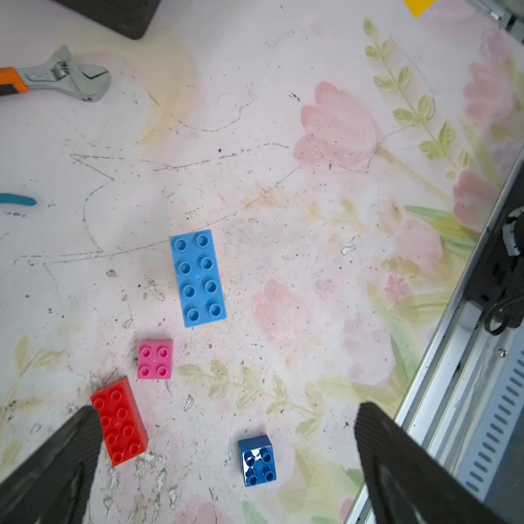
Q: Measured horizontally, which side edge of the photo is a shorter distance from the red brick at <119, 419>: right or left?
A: left
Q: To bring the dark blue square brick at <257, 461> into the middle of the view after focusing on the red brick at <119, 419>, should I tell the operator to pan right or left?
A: right
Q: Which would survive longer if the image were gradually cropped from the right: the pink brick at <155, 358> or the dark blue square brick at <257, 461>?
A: the pink brick
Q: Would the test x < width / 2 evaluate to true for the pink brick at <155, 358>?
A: yes
